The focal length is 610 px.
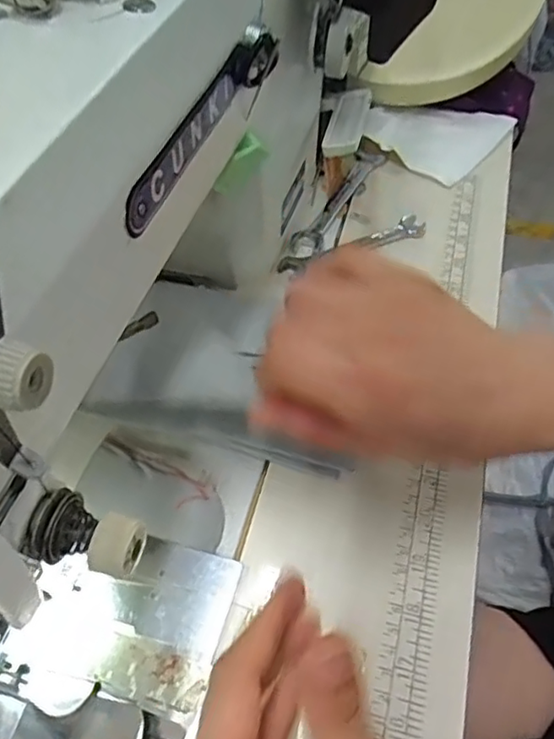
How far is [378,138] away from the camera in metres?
0.51

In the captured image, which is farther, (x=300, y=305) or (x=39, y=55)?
(x=300, y=305)

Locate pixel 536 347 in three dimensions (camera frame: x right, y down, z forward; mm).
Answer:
(115, -10, 268)

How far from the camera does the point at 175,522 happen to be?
0.32 metres

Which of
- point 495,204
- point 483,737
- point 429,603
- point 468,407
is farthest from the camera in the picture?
point 495,204

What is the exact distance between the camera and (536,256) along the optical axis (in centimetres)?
135.8

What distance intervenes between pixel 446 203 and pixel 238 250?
17.7cm

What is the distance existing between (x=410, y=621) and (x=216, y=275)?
0.25 metres

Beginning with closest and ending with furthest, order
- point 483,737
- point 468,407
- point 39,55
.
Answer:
point 39,55
point 468,407
point 483,737

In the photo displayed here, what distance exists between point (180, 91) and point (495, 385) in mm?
169

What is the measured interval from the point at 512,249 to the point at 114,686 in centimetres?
128.6

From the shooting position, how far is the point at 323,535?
0.32 metres

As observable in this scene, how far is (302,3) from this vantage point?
0.35 metres

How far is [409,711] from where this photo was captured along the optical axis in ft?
0.90

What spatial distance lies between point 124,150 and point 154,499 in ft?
0.62

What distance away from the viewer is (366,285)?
0.26 metres

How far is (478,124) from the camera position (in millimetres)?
520

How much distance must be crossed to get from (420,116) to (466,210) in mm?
106

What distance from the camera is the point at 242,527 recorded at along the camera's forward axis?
0.33m

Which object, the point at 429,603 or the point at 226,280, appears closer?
the point at 429,603

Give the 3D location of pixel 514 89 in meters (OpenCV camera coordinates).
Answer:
(0.212, -0.249, 0.542)

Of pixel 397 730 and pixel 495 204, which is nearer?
pixel 397 730

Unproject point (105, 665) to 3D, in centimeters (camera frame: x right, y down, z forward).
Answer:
(-8.0, 13.8, 28.2)
